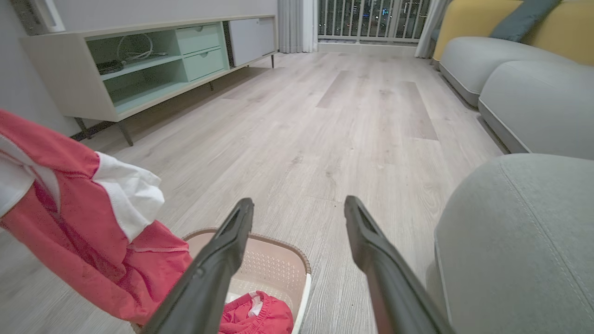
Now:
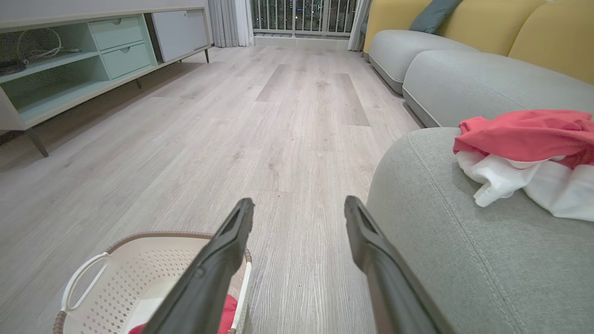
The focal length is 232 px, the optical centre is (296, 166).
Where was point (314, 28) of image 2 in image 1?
[380, 34]
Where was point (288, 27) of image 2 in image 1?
[353, 33]
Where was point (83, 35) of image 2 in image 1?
[170, 40]
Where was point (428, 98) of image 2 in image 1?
[513, 115]
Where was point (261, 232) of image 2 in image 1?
[316, 241]
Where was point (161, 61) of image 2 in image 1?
[233, 65]
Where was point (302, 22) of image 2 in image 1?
[367, 28]
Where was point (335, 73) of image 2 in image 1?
[400, 81]
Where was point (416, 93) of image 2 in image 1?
[494, 108]
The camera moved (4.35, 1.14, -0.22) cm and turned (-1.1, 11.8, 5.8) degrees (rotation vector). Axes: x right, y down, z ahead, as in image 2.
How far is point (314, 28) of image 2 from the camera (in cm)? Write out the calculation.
Match in image 1: (380, 34)
Lens distortion: small
Without the rotation = (380, 34) rotated by (1.1, -11.8, -5.8) degrees = (317, 29)
Parallax in x = 317 - 314 = 3 px, too small to triangulate
Estimated depth ≈ 371.4 cm
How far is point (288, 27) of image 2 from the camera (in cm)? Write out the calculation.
Match in image 1: (353, 33)
Lens distortion: small
Without the rotation = (353, 33) rotated by (1.1, -11.8, -5.8) degrees = (291, 27)
Parallax in x = 291 - 288 = 3 px, too small to triangulate
Estimated depth ≈ 368.3 cm
